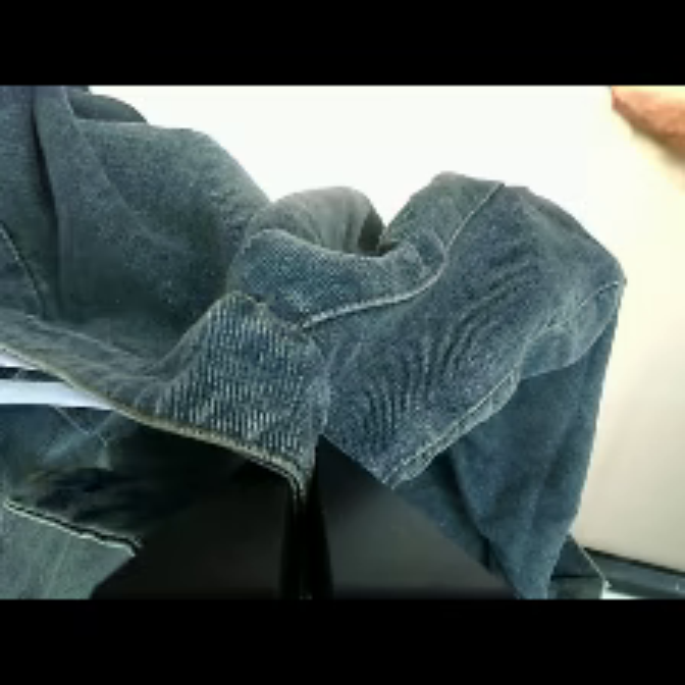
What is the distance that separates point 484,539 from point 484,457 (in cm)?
5.4

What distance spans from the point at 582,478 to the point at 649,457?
0.041m

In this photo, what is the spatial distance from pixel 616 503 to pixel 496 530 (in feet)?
0.238

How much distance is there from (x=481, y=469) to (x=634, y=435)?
0.089 m

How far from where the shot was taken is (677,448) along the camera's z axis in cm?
40.7

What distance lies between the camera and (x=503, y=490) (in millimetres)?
427

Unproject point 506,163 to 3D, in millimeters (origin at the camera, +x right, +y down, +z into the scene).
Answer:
(113, -117, 379)

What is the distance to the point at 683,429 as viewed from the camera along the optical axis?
402 mm

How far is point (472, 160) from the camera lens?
1.250 feet

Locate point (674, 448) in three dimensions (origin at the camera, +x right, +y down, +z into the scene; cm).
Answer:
(21.8, 3.9, 40.7)

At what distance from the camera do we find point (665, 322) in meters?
0.388

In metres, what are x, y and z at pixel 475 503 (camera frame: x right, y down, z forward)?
(0.110, 0.076, 0.434)

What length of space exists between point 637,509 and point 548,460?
6.3 centimetres

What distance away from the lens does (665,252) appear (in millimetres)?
379

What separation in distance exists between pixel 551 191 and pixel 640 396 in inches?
5.03

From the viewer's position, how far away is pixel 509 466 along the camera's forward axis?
424 mm

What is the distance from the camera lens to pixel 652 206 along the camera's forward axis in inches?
14.75

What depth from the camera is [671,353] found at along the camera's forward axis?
1.284 feet
